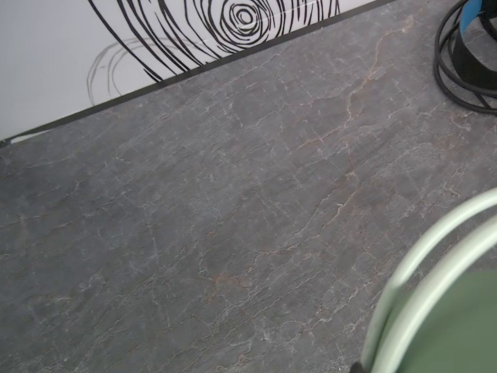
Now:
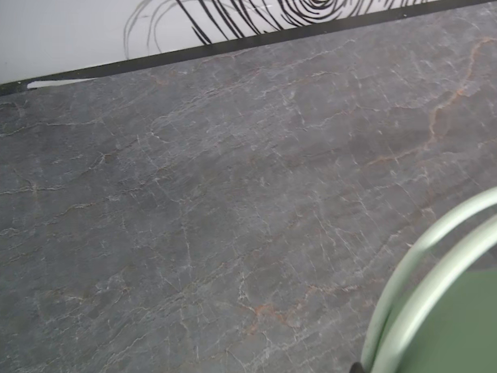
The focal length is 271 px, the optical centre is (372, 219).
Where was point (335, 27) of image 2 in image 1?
[264, 47]
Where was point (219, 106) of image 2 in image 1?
[170, 126]
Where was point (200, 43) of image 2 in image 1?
[153, 81]
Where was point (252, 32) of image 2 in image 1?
[195, 64]
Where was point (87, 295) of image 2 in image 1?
[72, 294]
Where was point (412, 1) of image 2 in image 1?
[327, 15]
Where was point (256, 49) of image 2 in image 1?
[198, 76]
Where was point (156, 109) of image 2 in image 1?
[119, 138]
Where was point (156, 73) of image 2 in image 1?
[116, 110]
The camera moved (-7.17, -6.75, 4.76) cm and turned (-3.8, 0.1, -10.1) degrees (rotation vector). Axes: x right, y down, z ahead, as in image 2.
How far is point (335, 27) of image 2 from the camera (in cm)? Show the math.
In image 1: (264, 47)
Lens distortion: small, but non-square pixels can throw off triangulation
Estimated depth ≈ 35.1 cm
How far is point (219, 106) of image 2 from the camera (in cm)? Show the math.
In image 1: (170, 126)
Lens distortion: small, but non-square pixels can throw off triangulation
Estimated depth ≈ 30.6 cm
